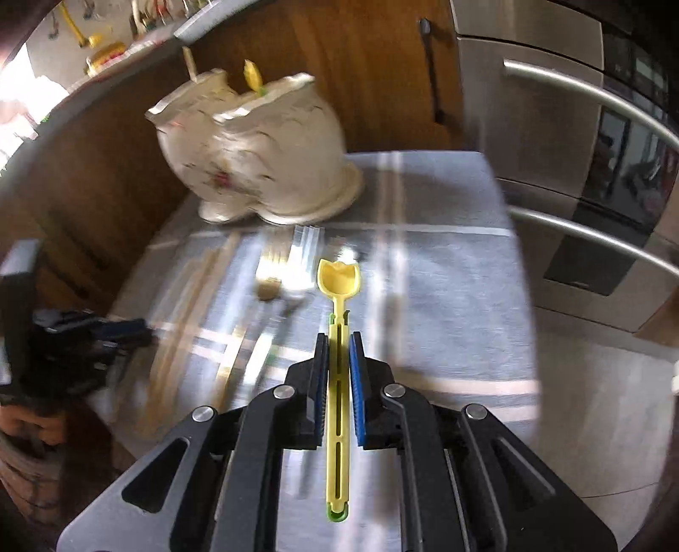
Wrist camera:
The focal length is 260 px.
### Does the spot at x=349, y=305 lie farther from the camera than the spot at x=366, y=164?
A. No
B. Yes
A

### What's the depth to the spot at x=501, y=155?
A. 28.8 cm
B. 17.1 cm
A

### How far back from the lens is the spot at x=291, y=322?
A. 17.6 cm
B. 9.6 cm
A

### Which lies at the greater depth: the spot at x=214, y=205 or the spot at x=408, y=247?
A. the spot at x=214, y=205
B. the spot at x=408, y=247
A

### What's the depth of the spot at x=393, y=460 in this frame?
A. 10.8 cm
B. 52.0 cm
C. 23.7 cm
D. 113.8 cm
A

### Taking depth into account, what's the distance between the spot at x=393, y=460 and the spot at x=291, y=322?
A. 1.6 cm
B. 5.8 cm
C. 11.0 cm
D. 3.1 cm
C

### I need the actual distance from the spot at x=408, y=247 to the spot at x=214, y=205, not the on-screen one.
A. 9.2 cm
B. 19.8 cm
B

